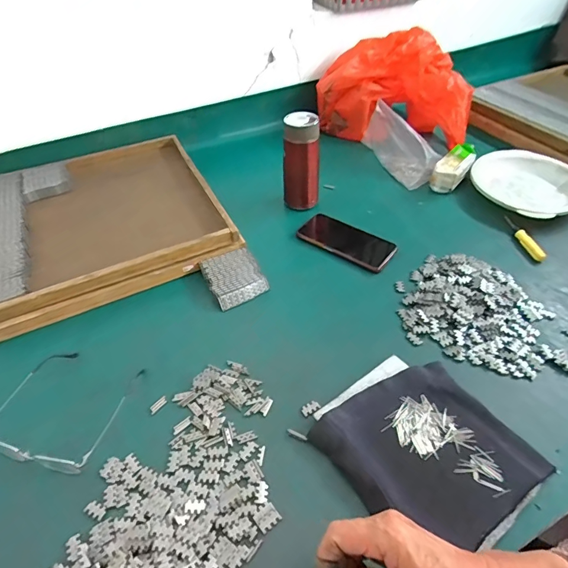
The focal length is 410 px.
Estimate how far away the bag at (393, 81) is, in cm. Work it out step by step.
Edge pixels: (316, 87), (473, 88)
Real span across the line of sight ≈ 35.7 cm
Apparent span = √((473 − 316)² + (88 − 87)²) = 157 px
Depth = focal length × real span ÷ apparent span = 410 × 35.7 ÷ 157 = 93.2 cm
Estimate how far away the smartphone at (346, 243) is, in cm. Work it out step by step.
Edge pixels: (306, 222), (389, 260)
Real span across the line of sight ≈ 15.6 cm
Apparent span = √((389 − 306)² + (260 − 222)²) = 91 px
Depth = focal length × real span ÷ apparent span = 410 × 15.6 ÷ 91 = 70.3 cm
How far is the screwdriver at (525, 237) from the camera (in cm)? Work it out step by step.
Edge pixels: (504, 216), (543, 261)
Real span across the line of sight ≈ 10.0 cm
Apparent span = √((543 − 504)² + (261 − 216)²) = 60 px
Depth = focal length × real span ÷ apparent span = 410 × 10.0 ÷ 60 = 68.3 cm
